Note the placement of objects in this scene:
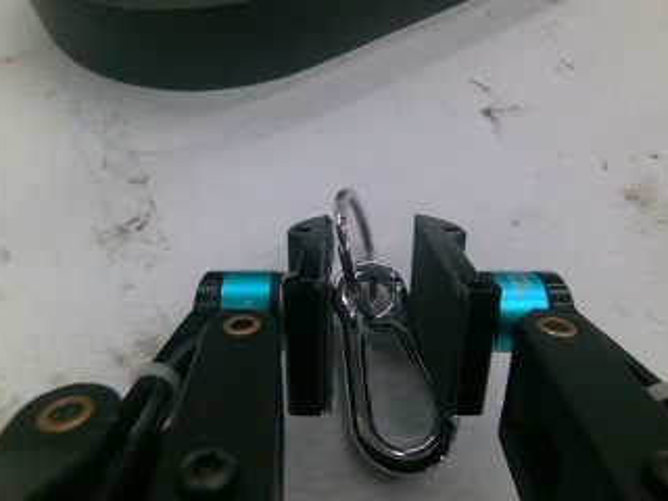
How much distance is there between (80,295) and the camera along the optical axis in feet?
0.390

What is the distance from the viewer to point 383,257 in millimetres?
112

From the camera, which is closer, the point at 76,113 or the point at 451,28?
the point at 76,113

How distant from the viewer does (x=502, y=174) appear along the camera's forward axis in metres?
0.139

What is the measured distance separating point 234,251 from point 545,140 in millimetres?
104

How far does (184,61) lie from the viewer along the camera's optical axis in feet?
0.486

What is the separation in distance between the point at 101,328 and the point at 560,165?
0.140 meters

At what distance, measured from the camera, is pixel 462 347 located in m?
0.075

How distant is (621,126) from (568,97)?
0.064 feet

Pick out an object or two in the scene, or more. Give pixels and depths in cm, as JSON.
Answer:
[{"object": "metal clip", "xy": [383, 366], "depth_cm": 9.6}]

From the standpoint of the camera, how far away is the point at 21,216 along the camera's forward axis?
132 mm

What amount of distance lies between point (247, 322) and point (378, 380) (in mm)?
35

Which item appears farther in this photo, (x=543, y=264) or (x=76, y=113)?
(x=76, y=113)

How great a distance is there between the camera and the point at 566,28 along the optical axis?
17.6 cm

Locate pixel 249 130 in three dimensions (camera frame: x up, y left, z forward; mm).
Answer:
(39, 28, 149)

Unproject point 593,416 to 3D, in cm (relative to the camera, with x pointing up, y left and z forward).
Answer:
(-1.9, -3.0, 5.3)

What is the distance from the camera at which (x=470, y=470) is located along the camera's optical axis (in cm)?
9.5

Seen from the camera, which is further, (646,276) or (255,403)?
(646,276)
